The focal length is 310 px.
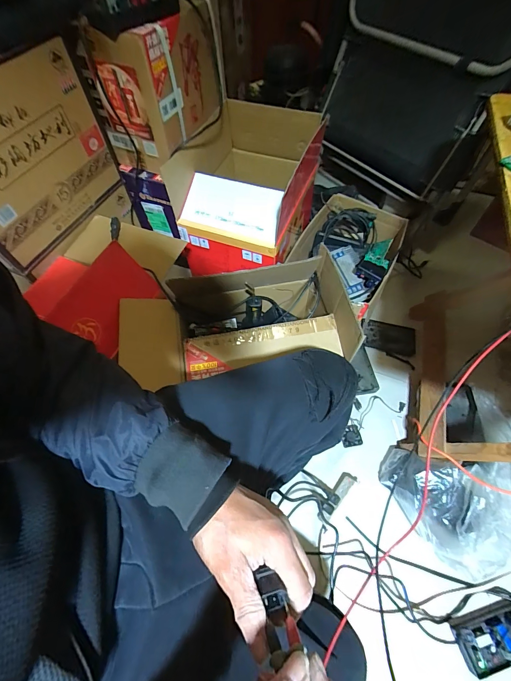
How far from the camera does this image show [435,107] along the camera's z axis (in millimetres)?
830

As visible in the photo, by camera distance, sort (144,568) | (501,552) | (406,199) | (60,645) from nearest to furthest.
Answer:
(60,645) → (144,568) → (501,552) → (406,199)

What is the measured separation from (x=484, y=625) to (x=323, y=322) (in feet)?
2.147

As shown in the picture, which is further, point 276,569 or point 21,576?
point 276,569

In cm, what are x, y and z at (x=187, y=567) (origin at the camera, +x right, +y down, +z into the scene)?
(-7.0, 23.6, 32.2)

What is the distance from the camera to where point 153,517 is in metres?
0.322

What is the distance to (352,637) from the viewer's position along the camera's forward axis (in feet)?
1.469

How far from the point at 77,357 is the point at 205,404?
16.9 cm

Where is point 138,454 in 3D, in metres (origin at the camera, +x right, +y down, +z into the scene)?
(-0.109, 0.106, 0.288)

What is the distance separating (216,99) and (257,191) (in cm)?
24.1

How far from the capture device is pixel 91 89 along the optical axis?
709 millimetres

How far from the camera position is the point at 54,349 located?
0.285m

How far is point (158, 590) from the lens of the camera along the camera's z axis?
0.968ft

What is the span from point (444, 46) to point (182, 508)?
104.7cm

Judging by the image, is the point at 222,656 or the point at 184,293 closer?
the point at 222,656

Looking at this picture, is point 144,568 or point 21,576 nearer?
point 21,576

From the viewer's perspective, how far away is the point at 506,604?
616 mm

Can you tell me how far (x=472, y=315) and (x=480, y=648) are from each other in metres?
0.722

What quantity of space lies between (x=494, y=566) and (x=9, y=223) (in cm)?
114.7

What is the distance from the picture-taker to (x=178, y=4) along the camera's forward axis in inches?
24.16

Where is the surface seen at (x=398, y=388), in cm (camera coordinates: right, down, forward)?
(39.9, 13.4, 86.4)

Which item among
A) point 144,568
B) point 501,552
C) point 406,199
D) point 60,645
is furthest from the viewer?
point 406,199

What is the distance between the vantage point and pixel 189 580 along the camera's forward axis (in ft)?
1.052
